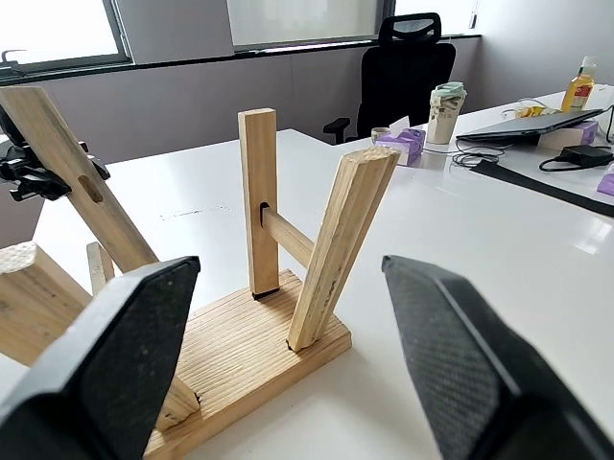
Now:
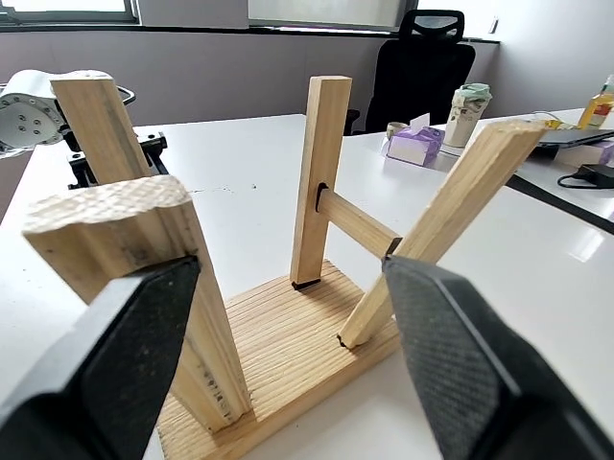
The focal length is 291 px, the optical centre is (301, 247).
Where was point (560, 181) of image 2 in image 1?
[542, 166]
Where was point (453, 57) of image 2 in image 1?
[434, 57]
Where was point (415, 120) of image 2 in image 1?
[395, 123]
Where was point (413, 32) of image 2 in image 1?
[393, 37]
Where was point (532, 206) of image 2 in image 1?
[514, 193]
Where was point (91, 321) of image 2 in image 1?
on the gripper
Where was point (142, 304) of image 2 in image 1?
on the gripper
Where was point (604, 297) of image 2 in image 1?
[583, 273]
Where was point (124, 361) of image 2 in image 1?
on the gripper
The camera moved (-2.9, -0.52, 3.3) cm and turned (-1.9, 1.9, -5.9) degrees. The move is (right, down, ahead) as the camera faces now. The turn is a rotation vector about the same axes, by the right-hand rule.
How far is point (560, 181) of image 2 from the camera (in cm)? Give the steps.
Match in image 1: (542, 166)
Lens distortion: small
Without the rotation = (542, 166) rotated by (1.9, -1.9, 5.9) degrees = (535, 182)
Shift in x = 535 - 560 = -25 px
Pixels from centre = 535 - 301 = 234 px
Depth = (focal length * move right - pixels from centre * move ahead) / shift = (291 * (-2.9) - 234 * 3.3) / (-25) = (-843.9 - 772.2) / (-25) = -1616.1 / (-25) = 64.6 cm
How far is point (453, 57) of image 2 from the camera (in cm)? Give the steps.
Match in image 1: (434, 57)
Lens distortion: small
Without the rotation = (434, 57) rotated by (1.9, -1.9, 5.9) degrees = (445, 61)
Shift in x = 445 - 453 = -8 px, too small to triangulate
Depth: about 143.6 cm
